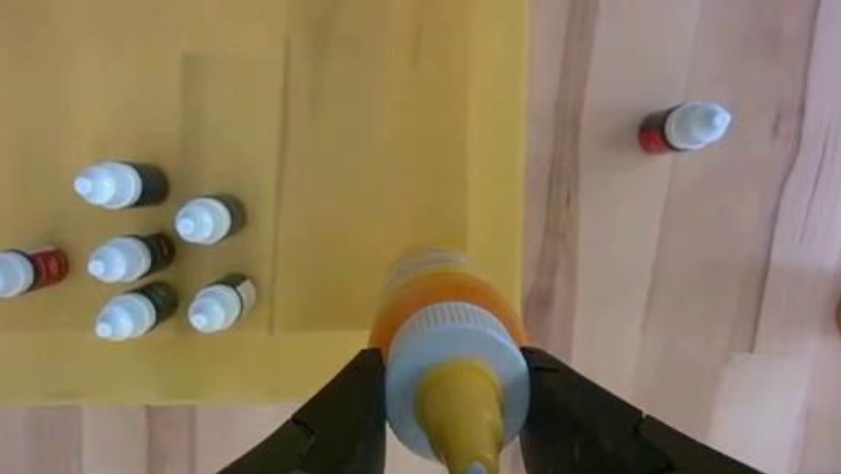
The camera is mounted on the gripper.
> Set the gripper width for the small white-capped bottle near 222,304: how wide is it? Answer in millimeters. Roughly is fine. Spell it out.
eighteen millimetres
